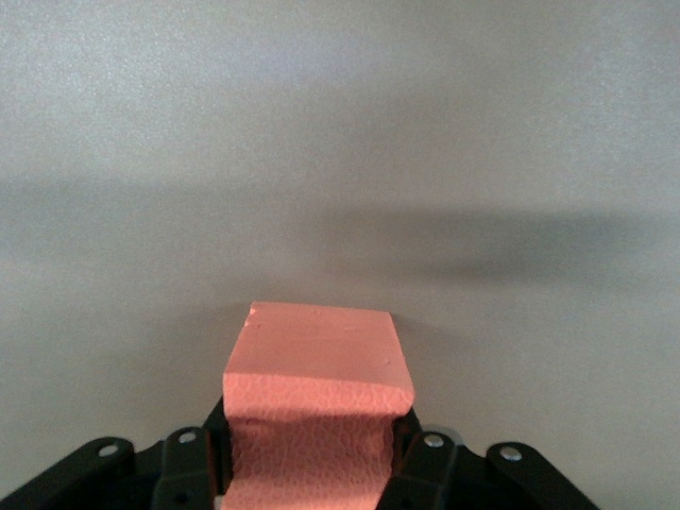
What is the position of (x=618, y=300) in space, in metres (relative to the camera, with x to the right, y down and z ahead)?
(0.122, 0.018, 0.181)

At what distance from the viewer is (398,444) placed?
0.412 ft

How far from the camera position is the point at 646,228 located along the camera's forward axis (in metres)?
0.174

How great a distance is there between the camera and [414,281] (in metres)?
0.176

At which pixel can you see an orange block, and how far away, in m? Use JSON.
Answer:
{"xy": [318, 388], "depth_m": 0.127}

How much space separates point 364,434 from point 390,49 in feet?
0.445

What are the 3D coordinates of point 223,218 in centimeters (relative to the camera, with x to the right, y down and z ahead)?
(-4.8, -1.7, 16.6)

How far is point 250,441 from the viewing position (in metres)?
0.130

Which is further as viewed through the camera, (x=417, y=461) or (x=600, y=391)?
(x=600, y=391)

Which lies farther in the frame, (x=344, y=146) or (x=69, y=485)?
(x=344, y=146)

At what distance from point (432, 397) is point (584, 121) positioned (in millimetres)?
134

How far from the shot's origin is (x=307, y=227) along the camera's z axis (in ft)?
0.552

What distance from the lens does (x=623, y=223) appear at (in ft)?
0.566

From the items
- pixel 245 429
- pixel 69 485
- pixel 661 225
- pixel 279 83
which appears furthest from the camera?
pixel 661 225

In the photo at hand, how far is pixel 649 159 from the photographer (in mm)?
166

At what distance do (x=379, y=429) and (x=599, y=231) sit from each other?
4.91 inches

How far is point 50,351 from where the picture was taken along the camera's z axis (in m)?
0.178

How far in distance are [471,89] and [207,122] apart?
101 millimetres
